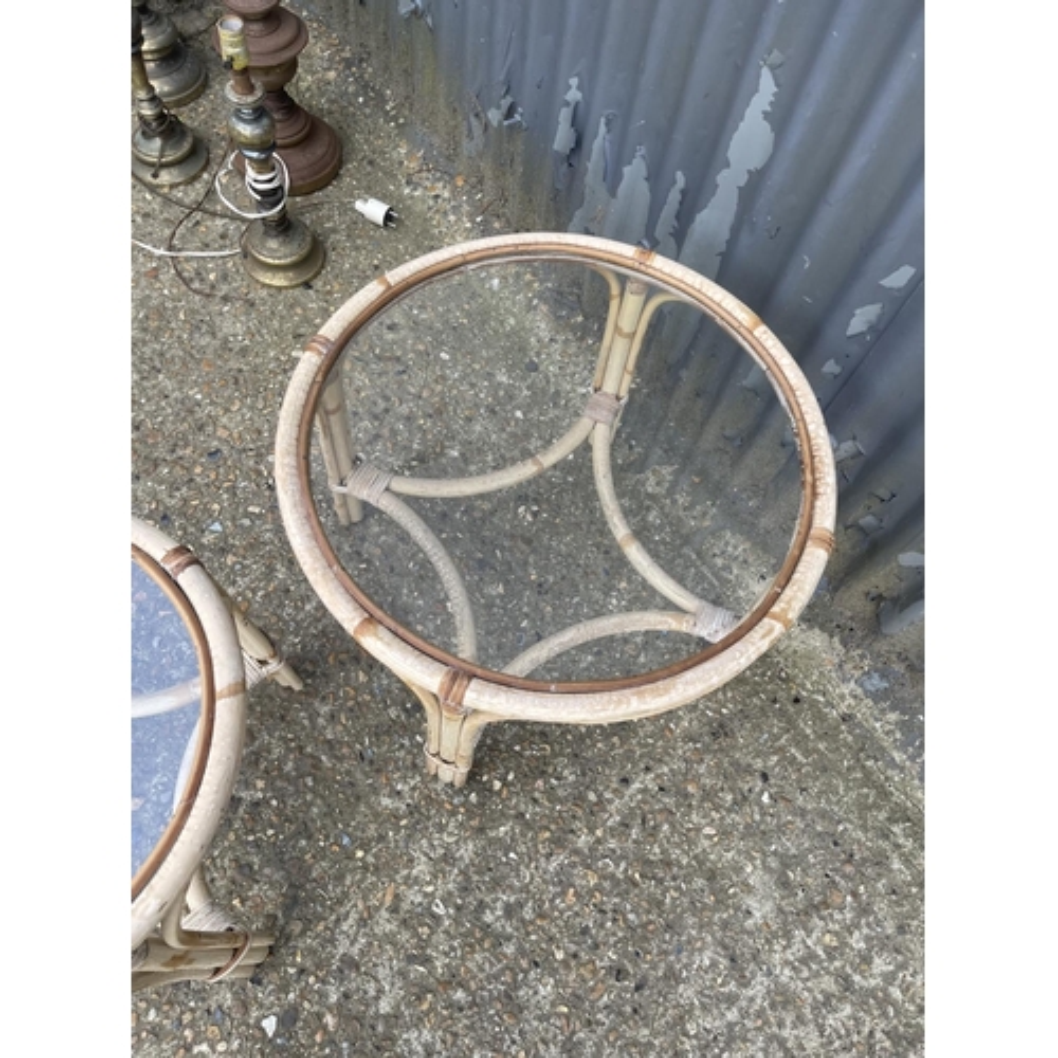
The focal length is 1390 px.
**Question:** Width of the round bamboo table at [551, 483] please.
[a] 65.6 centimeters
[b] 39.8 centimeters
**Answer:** a

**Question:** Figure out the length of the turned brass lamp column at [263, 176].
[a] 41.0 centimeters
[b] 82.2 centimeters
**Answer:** a

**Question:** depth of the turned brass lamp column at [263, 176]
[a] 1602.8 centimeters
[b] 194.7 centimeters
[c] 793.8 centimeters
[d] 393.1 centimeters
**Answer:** b

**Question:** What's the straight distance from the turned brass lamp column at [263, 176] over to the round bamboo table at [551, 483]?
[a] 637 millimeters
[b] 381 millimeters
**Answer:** a

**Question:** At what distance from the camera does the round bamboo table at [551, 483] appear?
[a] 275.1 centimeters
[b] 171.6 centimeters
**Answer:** b

